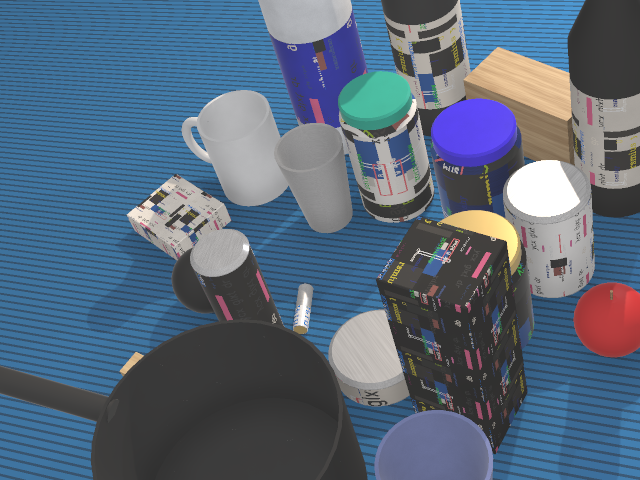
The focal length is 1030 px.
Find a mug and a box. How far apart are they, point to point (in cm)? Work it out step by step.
Mug: pixel (243, 155), depth ≈ 104.8 cm
Box: pixel (456, 324), depth ≈ 72.5 cm
Gap across the image ≈ 22.6 cm
Depth gap = 104.8 − 72.5 = 32.3 cm
Total distance = √(gap across the image² + depth gap²) = √(22.6² + 32.3²) = 39.4 cm
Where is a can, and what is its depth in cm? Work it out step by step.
Pixel: (233, 277)
Edge pixels: (207, 296), (261, 273)
Size in the image = √((261 − 207)² + (296 − 273)²) = 59 px
Real size ≈ 5.0 cm
Depth = focal length × real size ÷ size in the image = 1030 × 5.0 ÷ 59 = 87.3 cm
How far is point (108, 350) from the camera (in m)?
1.016
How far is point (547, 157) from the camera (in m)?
1.035
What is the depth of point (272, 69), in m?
1.250
